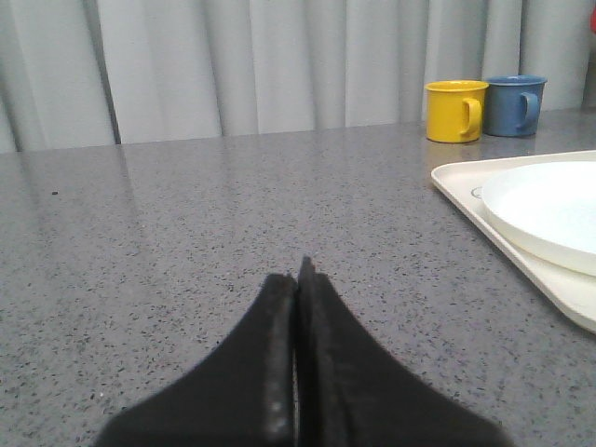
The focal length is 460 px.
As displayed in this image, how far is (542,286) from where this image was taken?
0.265m

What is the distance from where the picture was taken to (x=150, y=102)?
68.4 centimetres

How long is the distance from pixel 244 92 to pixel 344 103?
157 mm

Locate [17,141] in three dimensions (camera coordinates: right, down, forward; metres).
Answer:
(-0.431, -0.095, 0.706)

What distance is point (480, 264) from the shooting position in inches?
12.19

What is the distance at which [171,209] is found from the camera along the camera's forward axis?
1.463 ft

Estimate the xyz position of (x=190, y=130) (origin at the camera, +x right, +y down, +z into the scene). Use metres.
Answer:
(-0.167, -0.111, 0.707)

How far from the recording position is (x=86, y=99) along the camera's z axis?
67.9cm

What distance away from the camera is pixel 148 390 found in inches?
8.73

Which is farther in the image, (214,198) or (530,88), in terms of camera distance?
(530,88)

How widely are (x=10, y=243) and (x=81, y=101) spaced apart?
0.348 m

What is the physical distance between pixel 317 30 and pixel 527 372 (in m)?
0.583

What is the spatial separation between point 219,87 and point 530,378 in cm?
60.1

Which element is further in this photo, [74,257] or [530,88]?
[530,88]

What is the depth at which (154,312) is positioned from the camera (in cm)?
28.2

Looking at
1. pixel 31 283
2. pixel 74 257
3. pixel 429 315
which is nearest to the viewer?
pixel 429 315

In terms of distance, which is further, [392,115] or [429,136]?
[392,115]

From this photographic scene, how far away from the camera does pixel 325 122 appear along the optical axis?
738mm

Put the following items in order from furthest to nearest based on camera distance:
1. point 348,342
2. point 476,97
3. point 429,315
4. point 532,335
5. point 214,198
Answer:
point 476,97 → point 214,198 → point 429,315 → point 532,335 → point 348,342

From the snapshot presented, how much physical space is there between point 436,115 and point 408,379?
57.2 centimetres

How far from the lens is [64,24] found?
2.097ft

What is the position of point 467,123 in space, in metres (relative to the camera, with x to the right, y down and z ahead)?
(0.214, -0.101, 0.583)

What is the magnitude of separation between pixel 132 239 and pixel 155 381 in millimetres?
181
